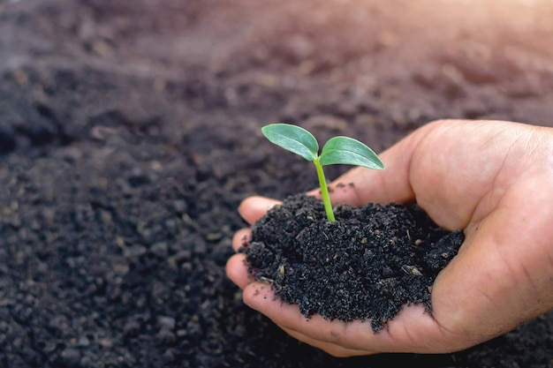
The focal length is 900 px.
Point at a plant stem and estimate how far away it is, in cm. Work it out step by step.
Pixel: (324, 191)
Endpoints: (316, 158), (332, 221)
Apparent span = √((332 − 316)² + (221 − 158)²) = 65 px
Actual span ≈ 2.8 cm
Depth = focal length × actual span / apparent span = 900 × 2.8 / 65 = 38.8 cm
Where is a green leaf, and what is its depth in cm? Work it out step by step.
Pixel: (349, 153)
Endpoints: (322, 148), (383, 164)
Apparent span = √((383 − 322)² + (164 − 148)²) = 63 px
Actual span ≈ 2.6 cm
Depth = focal length × actual span / apparent span = 900 × 2.6 / 63 = 37.1 cm
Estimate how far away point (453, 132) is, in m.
0.39
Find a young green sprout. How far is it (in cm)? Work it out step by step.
Pixel: (327, 153)
Endpoints: (261, 128), (380, 169)
Apparent span = √((380 − 261)² + (169 − 128)²) = 126 px
Actual span ≈ 5.2 cm
Depth = focal length × actual span / apparent span = 900 × 5.2 / 126 = 37.1 cm
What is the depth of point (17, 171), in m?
0.50
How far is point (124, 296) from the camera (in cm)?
44.3
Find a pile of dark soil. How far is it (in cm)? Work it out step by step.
Pixel: (349, 259)
Endpoints: (243, 250), (448, 262)
Apparent span = √((448 − 243)² + (262 − 250)²) = 205 px
Actual span ≈ 8.9 cm
Depth = focal length × actual span / apparent span = 900 × 8.9 / 205 = 39.1 cm
